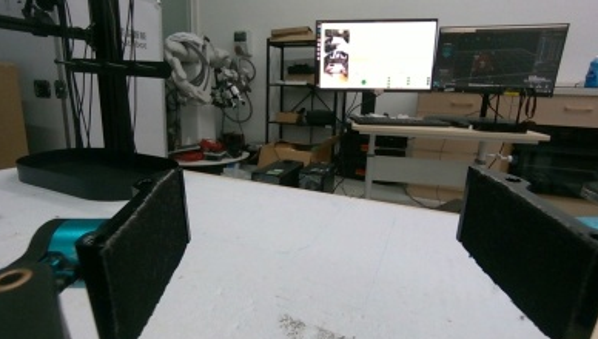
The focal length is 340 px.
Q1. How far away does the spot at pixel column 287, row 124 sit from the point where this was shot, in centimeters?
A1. 332.5

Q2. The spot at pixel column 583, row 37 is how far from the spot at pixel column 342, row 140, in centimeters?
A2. 181.5

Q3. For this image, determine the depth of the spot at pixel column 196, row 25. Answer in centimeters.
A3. 359.0

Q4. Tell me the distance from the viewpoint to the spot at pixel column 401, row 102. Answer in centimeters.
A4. 298.9

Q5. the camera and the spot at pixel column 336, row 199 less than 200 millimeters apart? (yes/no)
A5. No.

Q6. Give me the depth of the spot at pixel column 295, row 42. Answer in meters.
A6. 3.110

